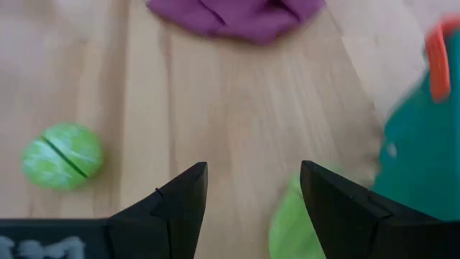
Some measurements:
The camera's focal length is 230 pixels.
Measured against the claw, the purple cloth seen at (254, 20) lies right.
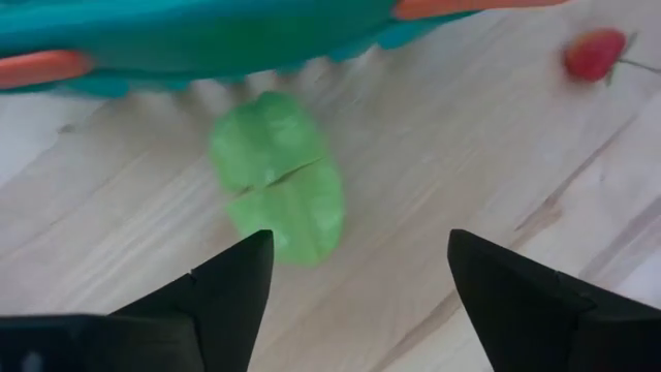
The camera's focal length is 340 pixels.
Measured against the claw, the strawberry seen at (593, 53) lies right.
